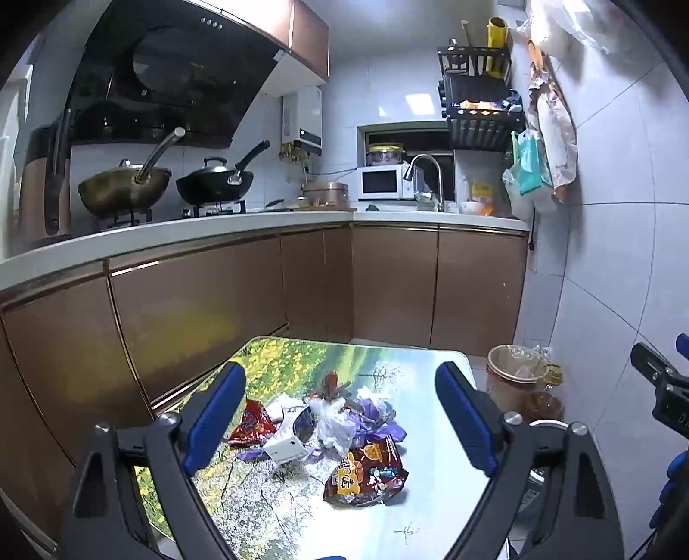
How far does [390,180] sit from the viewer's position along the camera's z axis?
170.8 cm

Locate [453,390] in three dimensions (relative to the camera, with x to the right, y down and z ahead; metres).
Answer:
(0.044, 0.039, 0.092)

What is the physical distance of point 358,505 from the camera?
0.835 feet

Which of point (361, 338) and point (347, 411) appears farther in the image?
point (361, 338)

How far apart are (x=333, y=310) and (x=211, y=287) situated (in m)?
0.72

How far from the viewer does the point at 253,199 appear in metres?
1.45

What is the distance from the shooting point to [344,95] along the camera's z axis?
167.3 centimetres

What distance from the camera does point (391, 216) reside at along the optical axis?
1259 mm

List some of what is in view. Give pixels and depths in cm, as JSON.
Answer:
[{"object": "counter", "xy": [402, 216], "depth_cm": 123.7}]

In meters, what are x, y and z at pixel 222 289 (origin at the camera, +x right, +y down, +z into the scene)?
(-0.310, 0.000, 0.645)

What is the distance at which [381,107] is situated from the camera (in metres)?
1.60

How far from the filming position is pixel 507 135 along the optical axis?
3.436 feet

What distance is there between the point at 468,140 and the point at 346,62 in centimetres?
124.2

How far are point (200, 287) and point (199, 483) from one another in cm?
44.5

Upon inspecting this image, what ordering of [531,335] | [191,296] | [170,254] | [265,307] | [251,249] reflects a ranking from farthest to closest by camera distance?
[531,335] > [265,307] > [251,249] > [191,296] > [170,254]

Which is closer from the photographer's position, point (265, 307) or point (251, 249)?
point (251, 249)

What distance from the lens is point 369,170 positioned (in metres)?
1.76

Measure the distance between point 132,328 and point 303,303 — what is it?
673mm
